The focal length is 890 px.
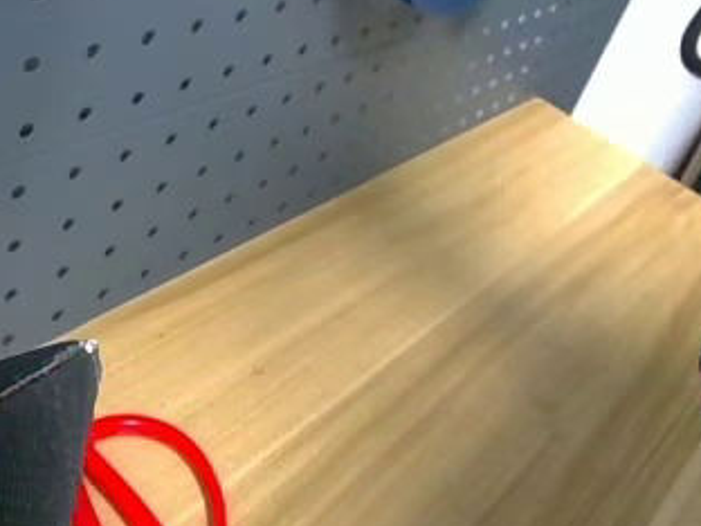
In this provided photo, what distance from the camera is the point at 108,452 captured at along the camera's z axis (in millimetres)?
330

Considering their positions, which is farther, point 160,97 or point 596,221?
point 596,221

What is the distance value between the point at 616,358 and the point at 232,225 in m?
0.209

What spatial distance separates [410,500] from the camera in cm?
35.5

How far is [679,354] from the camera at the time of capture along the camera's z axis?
48.4 centimetres

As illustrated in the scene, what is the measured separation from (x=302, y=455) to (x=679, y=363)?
0.754ft

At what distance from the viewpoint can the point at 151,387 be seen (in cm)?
35.9

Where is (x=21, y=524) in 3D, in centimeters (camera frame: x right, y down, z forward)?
(-3.0, 2.4, 7.8)

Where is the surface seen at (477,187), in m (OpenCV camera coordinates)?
(0.078, -0.046, 0.557)

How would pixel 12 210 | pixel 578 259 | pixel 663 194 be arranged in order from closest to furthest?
1. pixel 12 210
2. pixel 578 259
3. pixel 663 194

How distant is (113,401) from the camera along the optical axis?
0.348 m

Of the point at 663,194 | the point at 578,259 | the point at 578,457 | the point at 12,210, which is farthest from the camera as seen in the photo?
the point at 663,194

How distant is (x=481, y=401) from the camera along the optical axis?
409mm

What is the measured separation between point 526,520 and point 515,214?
8.94 inches

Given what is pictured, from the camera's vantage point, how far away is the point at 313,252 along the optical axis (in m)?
0.457

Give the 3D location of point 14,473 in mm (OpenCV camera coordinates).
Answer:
(-30, 19, 78)

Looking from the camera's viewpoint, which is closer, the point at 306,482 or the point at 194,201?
the point at 306,482

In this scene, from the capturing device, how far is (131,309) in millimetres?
390

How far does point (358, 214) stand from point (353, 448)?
164 mm

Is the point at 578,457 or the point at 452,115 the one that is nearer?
the point at 578,457

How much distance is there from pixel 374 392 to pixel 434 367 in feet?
0.127

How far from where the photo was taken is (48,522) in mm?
85

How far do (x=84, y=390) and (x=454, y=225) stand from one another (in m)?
0.427
